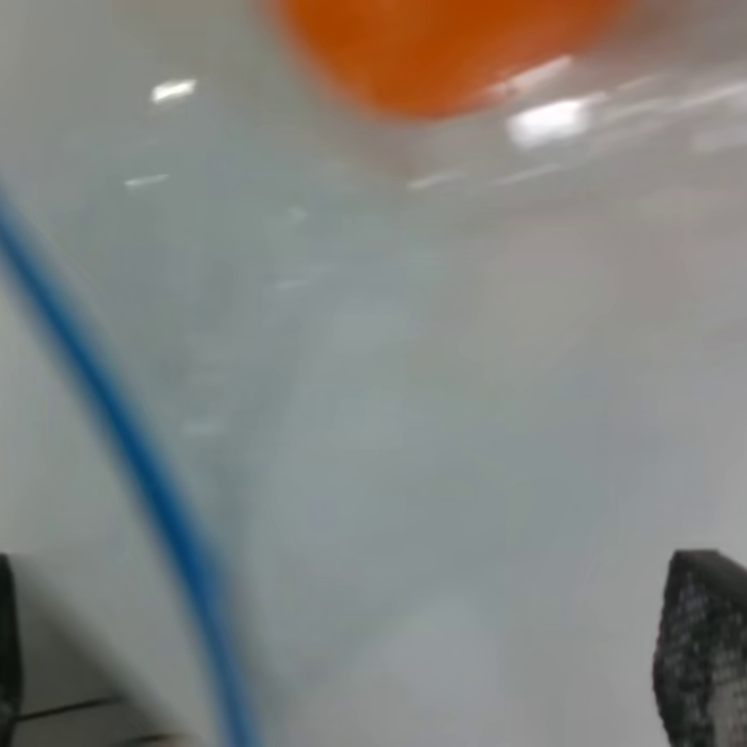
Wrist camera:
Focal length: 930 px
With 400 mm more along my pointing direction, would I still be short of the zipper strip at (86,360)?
no
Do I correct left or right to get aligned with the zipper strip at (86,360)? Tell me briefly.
Left for the zipper strip at (86,360).
